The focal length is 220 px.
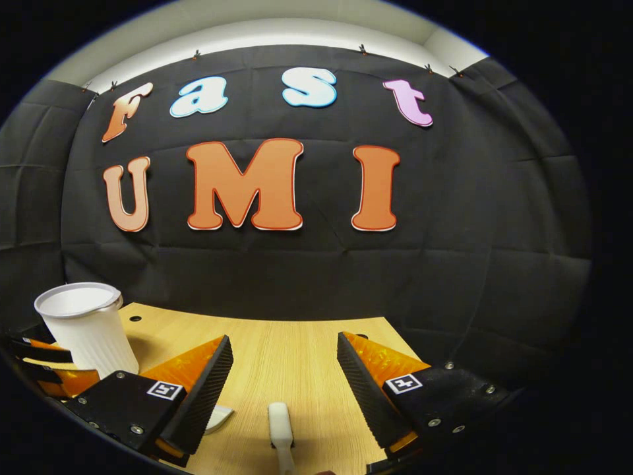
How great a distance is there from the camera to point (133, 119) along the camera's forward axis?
1.502 feet

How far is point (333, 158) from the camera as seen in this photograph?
0.607 m

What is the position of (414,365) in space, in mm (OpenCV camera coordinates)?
(59, 78, 87)

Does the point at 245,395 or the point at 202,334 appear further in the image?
the point at 202,334

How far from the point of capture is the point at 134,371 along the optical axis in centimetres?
23.3

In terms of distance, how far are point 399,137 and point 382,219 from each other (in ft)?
1.140

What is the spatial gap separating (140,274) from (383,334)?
899 millimetres

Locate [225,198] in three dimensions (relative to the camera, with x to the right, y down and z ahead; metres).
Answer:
(-0.262, -0.133, 0.564)

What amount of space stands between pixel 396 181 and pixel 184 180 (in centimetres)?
68.1

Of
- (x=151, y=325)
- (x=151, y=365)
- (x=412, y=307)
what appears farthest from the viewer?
(x=412, y=307)

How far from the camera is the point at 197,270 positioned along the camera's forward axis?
0.598 metres

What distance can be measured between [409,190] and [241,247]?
0.590 meters

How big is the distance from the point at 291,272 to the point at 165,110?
2.662ft

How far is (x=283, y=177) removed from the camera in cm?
58.4

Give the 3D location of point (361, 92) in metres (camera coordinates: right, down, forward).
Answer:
(0.201, -0.606, 0.598)

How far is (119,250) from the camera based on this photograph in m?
0.525

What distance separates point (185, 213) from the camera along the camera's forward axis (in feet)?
1.824

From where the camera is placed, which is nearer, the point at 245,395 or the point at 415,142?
the point at 245,395

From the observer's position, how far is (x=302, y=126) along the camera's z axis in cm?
58.0

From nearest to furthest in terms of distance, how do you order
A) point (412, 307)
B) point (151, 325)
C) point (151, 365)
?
1. point (151, 365)
2. point (151, 325)
3. point (412, 307)

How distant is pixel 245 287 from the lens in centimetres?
63.2

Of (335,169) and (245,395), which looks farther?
(335,169)

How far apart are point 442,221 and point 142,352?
107.2 centimetres
